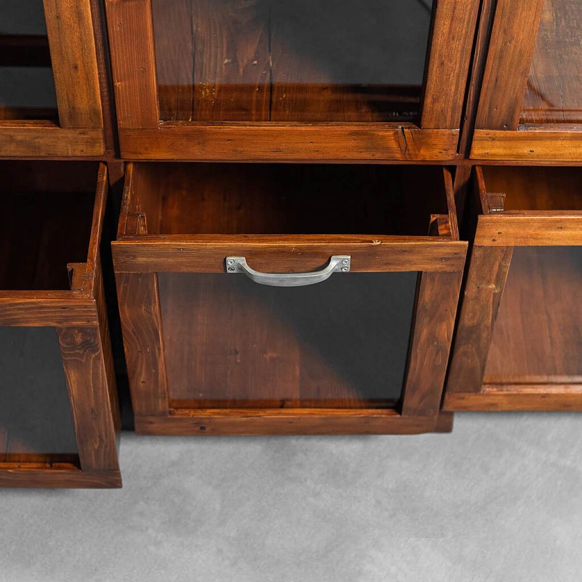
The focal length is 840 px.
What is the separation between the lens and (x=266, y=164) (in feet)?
3.90

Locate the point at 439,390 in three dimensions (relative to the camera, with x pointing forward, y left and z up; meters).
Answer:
(1.09, -0.19, -0.13)

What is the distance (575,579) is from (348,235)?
0.54 meters

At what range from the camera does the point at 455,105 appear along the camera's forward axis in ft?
2.95

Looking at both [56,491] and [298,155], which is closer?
[298,155]

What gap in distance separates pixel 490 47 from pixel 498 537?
626mm

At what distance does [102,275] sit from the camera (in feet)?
3.29

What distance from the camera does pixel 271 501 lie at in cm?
113

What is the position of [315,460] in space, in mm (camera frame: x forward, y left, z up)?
(1179, -34, -239)

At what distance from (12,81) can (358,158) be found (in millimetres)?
393

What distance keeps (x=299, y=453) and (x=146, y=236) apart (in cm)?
43

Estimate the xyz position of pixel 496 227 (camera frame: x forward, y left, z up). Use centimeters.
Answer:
(93, -23, 7)

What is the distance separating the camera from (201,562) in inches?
42.1

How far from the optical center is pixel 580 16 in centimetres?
95

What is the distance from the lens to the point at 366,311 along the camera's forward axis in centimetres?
105

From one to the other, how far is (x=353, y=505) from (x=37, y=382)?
45 cm

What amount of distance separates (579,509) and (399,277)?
0.43 m

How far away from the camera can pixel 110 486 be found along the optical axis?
1.09 m

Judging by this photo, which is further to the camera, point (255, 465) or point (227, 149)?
point (255, 465)

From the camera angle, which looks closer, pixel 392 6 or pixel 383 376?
pixel 392 6

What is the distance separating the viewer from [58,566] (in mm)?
1058
